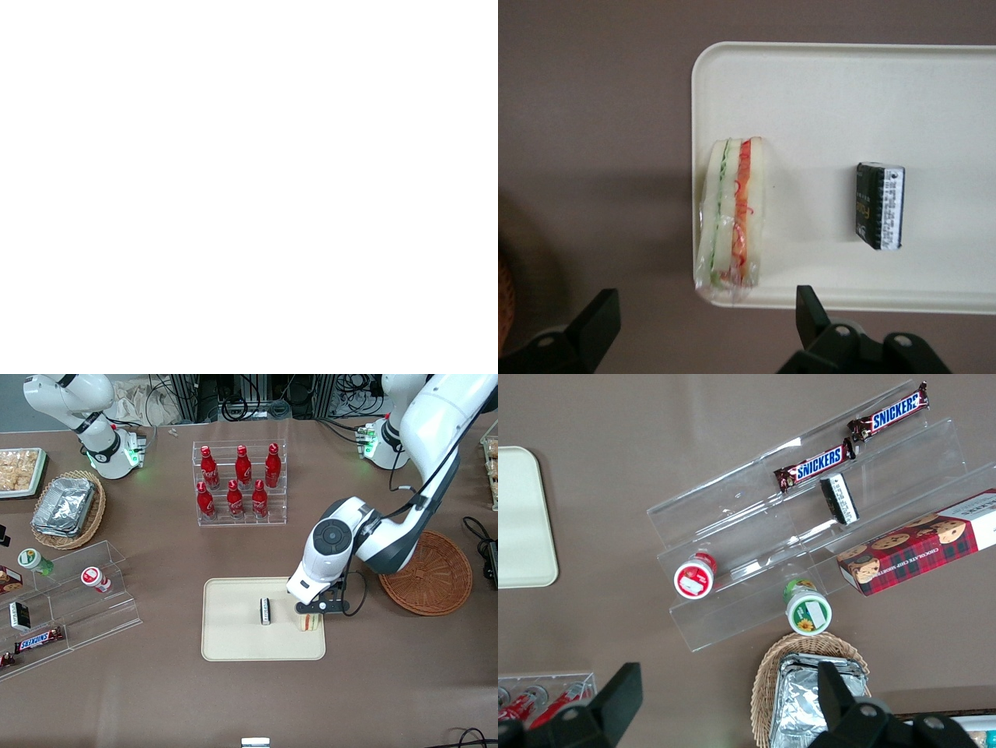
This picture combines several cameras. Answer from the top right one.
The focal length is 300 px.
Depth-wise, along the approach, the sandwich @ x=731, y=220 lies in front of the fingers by 3.3 inches.
